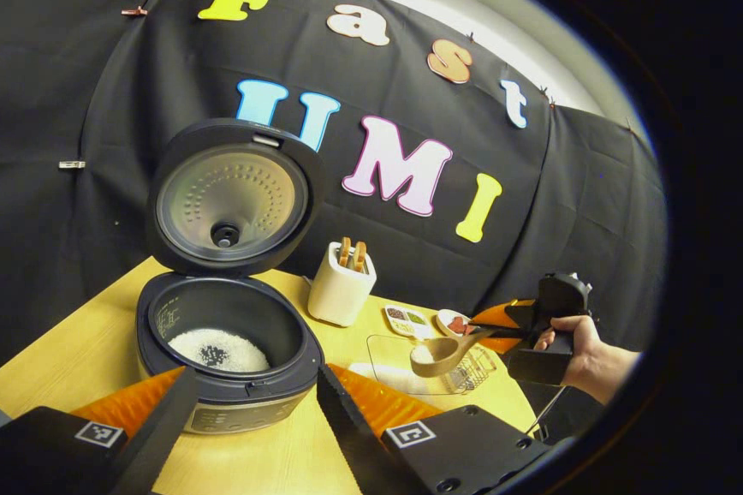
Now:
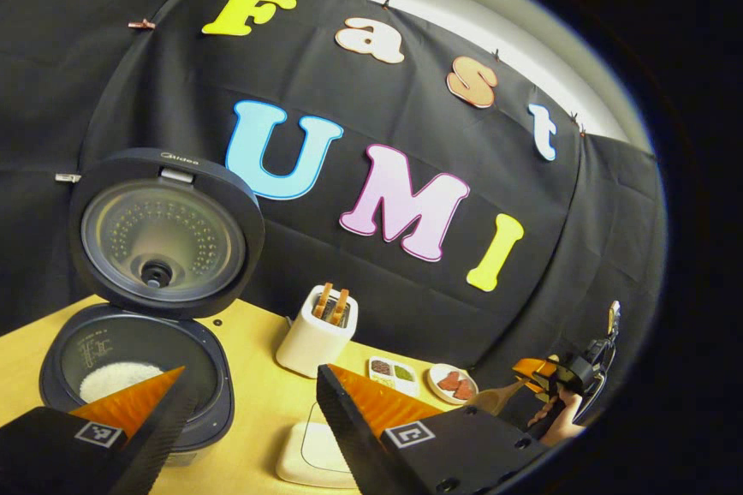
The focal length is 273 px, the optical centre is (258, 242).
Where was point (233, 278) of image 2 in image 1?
[292, 231]
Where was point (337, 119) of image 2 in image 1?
[334, 95]
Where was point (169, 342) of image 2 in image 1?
[241, 300]
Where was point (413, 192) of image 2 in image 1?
[404, 156]
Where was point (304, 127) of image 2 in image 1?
[305, 102]
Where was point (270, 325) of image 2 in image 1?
[293, 283]
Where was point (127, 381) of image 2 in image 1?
[197, 350]
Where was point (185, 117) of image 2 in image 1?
[187, 97]
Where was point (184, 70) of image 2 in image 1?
[181, 53]
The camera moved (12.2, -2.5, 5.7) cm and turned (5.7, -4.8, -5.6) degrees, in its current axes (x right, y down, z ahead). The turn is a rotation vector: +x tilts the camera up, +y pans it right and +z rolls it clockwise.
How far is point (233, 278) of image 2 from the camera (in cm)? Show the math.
Match in image 1: (292, 231)
Lens distortion: small
Without the rotation = (292, 231) rotated by (-5.7, 4.8, 5.6) degrees = (315, 263)
Disparity in x = 315 - 233 = 82 px
Pixels from centre = 315 - 258 = 57 px
Depth = (focal length × move right - pixels from centre × move ahead) / disparity = (273 × 12.2 - 57 × 5.7) / 82 = (3330.6 - 324.9) / 82 = 3005.7 / 82 = 36.7 cm
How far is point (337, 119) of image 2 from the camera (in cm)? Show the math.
Match in image 1: (334, 95)
Lens distortion: too large to triangulate
Depth by eye ≈ 72.1 cm
